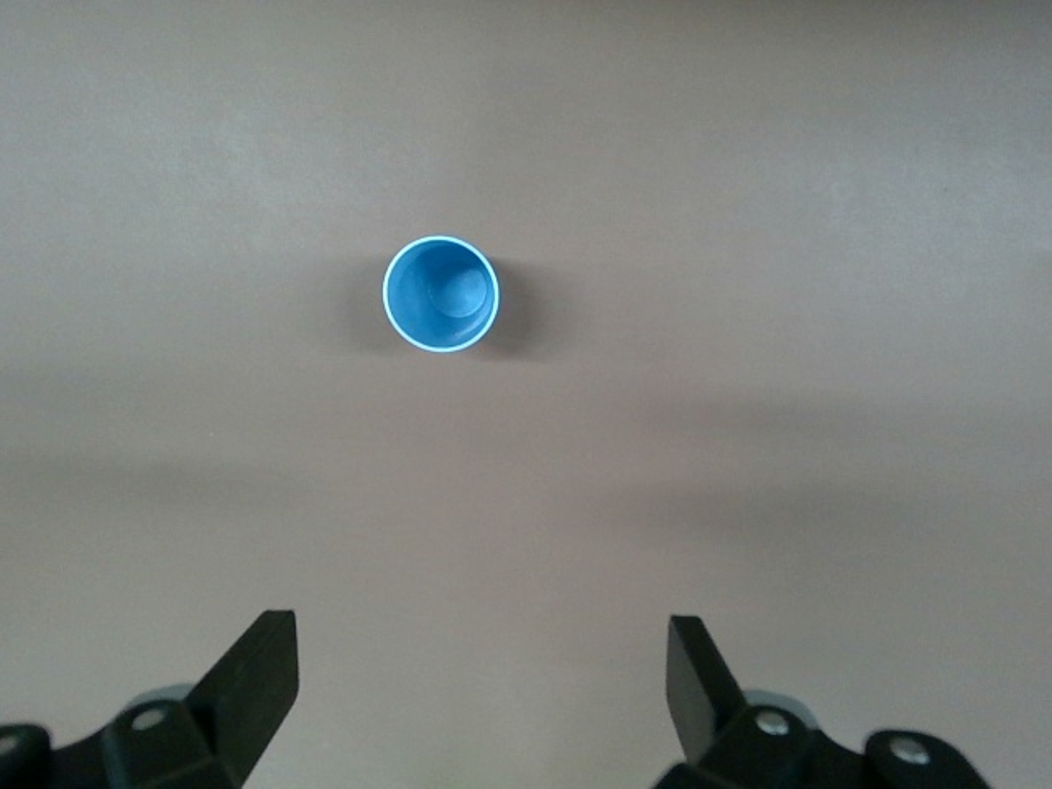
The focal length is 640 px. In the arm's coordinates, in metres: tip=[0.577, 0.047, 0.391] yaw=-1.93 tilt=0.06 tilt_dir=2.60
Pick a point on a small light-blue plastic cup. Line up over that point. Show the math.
Small light-blue plastic cup: pixel (439, 283)
Going straight down, the gripper lands at: (518, 385)
Offset right in the image ≈ -0.064 m
Offset up in the image ≈ 0.088 m
Image right, in the arm's axes = (cos(yaw), sin(yaw)) = (cos(-1.93), sin(-1.93)) = (-0.352, -0.936)
Image up, in the arm's axes = (-sin(yaw), cos(yaw)) = (0.936, -0.352)
Move = offset right × image right + offset up × image up = -0.064 × (-0.352, -0.936) + 0.088 × (0.936, -0.352) = (0.105, 0.029) m
Goal = tip + move = (0.577, 0.047) + (0.105, 0.029) = (0.682, 0.076) m
Length of the move = √(0.105² + 0.029²) = 0.109 m
Already lined up (within 0.02 m)? 0.109 ≥ 0.02, so no
